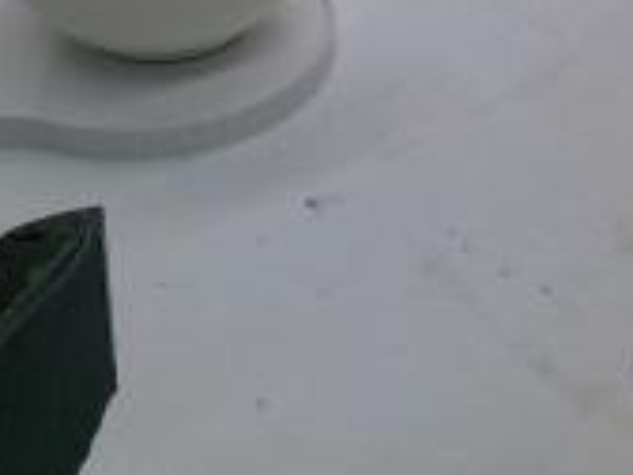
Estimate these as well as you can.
Q: Work out how far the spot at (367, 130) is from the camera's viewpoint. Use m. Round it.
A: 0.34
Q: From this vantage point, how far off is the spot at (563, 201), in m? Round it.
A: 0.31
Q: does the spot at (329, 262) sit closer to the lens than the spot at (405, 393) does
True or false?
A: False.
Q: How far does the camera sit from the spot at (126, 92), in m? Round it.
A: 0.33
Q: What's the distance to the spot at (465, 73) from the camera position, in m? Round it.
A: 0.37
